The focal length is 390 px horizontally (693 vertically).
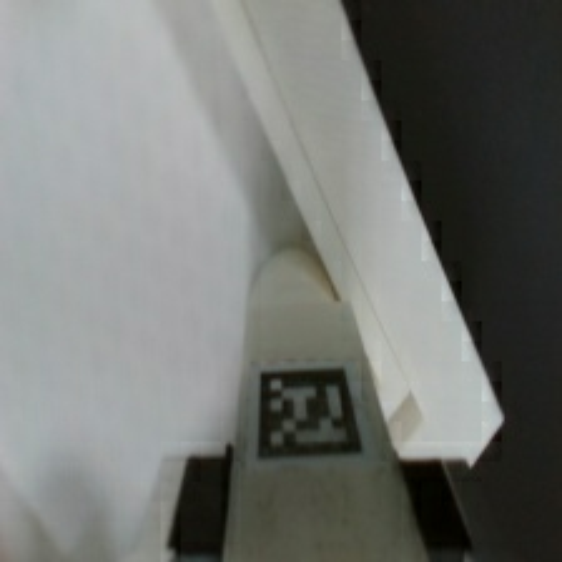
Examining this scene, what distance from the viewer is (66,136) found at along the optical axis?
13.2cm

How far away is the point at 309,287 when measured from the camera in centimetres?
13.0

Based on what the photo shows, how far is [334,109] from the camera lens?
0.11m

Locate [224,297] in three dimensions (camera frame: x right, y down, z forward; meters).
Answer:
(-0.022, 0.004, 0.145)

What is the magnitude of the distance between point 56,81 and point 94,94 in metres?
0.01

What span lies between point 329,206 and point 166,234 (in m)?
0.06

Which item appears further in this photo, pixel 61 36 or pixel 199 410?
pixel 199 410

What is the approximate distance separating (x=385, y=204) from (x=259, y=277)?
48 mm

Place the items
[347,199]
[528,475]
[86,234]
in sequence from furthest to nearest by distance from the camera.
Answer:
[528,475]
[86,234]
[347,199]

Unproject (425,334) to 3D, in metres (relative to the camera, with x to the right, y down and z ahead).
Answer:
(0.044, 0.010, 0.124)

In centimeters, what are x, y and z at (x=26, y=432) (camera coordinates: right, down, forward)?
(-9.7, 3.3, 14.9)

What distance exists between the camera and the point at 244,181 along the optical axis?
138 millimetres

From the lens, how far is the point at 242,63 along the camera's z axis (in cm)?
10.6

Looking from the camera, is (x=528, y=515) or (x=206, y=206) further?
(x=528, y=515)

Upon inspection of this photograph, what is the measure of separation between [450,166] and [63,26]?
0.13 m

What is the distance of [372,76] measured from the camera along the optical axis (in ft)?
0.45

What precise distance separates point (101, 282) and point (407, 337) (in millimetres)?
105

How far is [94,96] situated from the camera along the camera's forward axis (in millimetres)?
130

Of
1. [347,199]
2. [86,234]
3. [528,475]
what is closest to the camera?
[347,199]

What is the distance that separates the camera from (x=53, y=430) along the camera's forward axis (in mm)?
149

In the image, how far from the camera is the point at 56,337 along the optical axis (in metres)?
0.14

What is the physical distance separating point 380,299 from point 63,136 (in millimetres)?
107

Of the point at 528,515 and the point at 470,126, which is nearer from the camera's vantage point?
the point at 470,126
